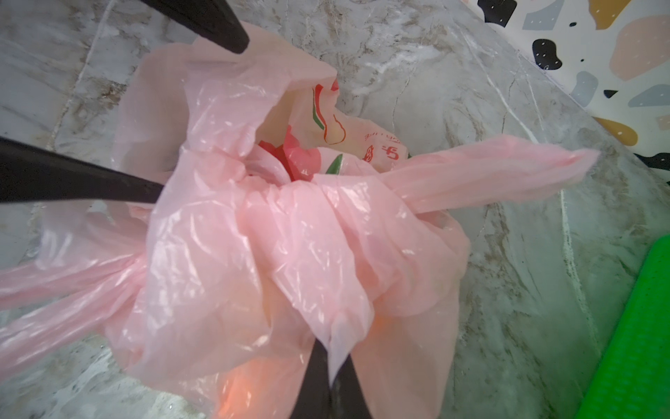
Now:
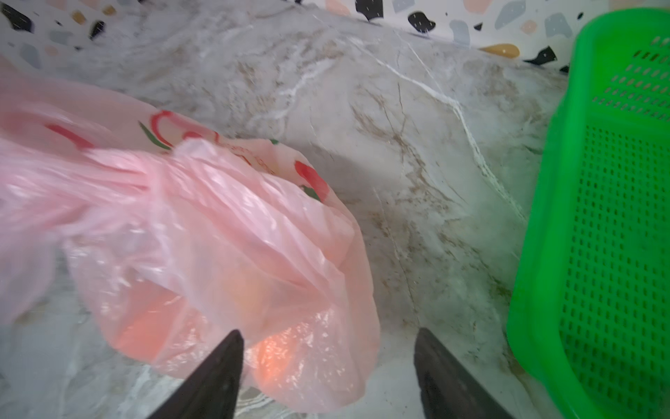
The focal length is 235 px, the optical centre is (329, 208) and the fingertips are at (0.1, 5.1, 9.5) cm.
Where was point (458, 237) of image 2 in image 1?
[522, 337]
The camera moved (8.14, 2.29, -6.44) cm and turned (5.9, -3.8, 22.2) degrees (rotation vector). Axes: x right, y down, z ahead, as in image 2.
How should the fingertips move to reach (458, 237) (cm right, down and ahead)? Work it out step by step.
Same point in image 1: (522, 337)
Lens distortion: small
Without the rotation = (522, 337) rotated by (-5.9, 3.8, -22.2) degrees = (605, 282)
Shift in x = 605 - 458 = 147 px
Pixels from centre = 605 - 329 = 276 px
Depth = (focal length · move right - pixels from centre · move ahead) / shift = (235 · 8.14 - 276 · (-6.44)) / 147 = (1912.9 - (-1777.44)) / 147 = 3690.34 / 147 = 25.1 cm
Right of the camera = (x - centre x) · depth / focal length = (458 - 329) · 25.1 / 235 = 13.8 cm
Down from the camera = (y - centre y) · depth / focal length = (237 - 208) · 25.1 / 235 = 3.1 cm
Offset = (right, down, depth) - fingertips = (13.8, 3.1, 25.1) - (0.1, 5.1, 9.5) = (13.7, -2.0, 15.6) cm
Between the fingers? no
